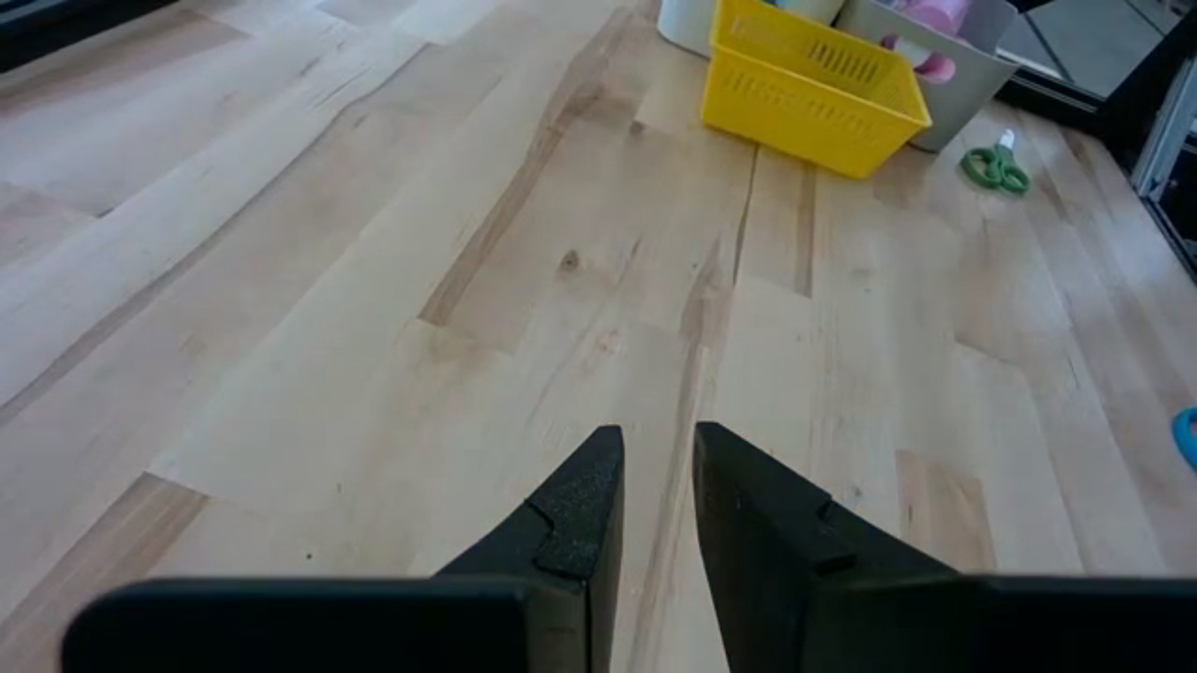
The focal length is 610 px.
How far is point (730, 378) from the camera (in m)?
0.276
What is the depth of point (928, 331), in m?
0.339
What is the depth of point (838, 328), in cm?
31.9
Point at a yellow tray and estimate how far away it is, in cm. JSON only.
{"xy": [812, 92], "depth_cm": 38.2}
